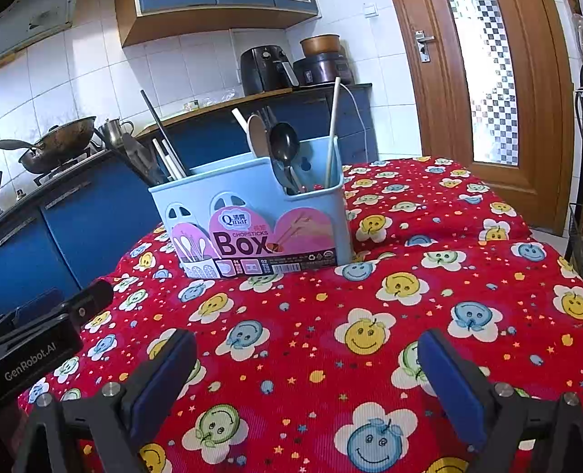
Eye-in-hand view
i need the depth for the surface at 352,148 approximately 1.411 meters
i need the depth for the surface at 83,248 approximately 0.625 meters
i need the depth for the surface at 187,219 approximately 0.261 meters
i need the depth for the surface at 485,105 approximately 1.012 meters
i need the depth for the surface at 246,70 approximately 1.213 meters
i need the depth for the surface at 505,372 approximately 0.104 meters
